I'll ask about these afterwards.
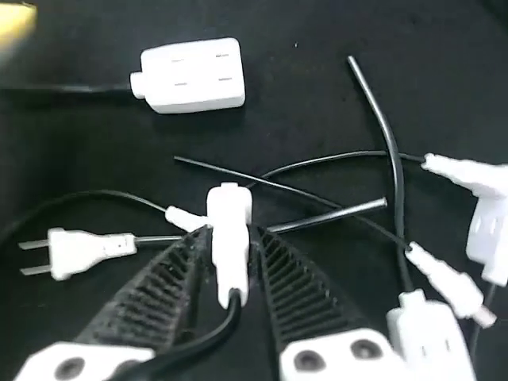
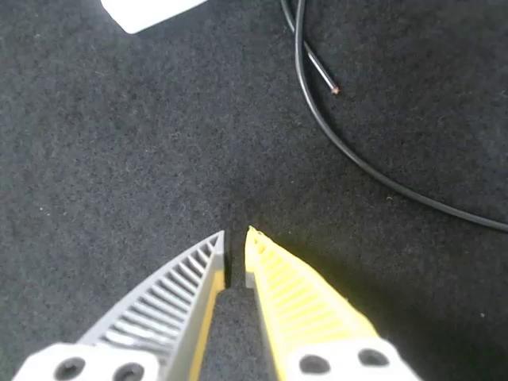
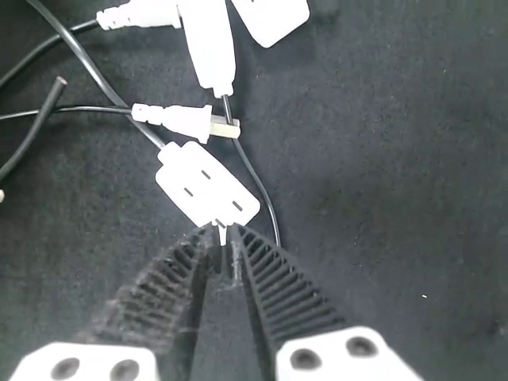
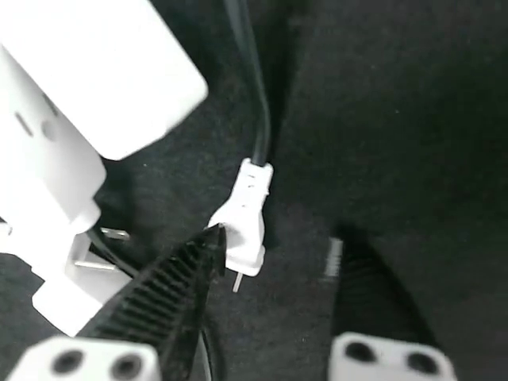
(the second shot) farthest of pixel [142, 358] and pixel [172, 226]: pixel [172, 226]
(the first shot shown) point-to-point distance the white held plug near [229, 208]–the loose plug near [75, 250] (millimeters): 94
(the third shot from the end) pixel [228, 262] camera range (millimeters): 131
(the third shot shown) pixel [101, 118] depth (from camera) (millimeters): 189
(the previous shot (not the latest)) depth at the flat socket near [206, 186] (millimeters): 174
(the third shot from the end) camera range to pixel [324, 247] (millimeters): 133
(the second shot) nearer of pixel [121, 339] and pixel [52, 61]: pixel [121, 339]
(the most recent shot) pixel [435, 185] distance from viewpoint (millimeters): 106
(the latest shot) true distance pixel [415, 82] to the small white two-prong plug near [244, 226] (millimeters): 63
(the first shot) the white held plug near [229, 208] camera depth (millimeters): 131
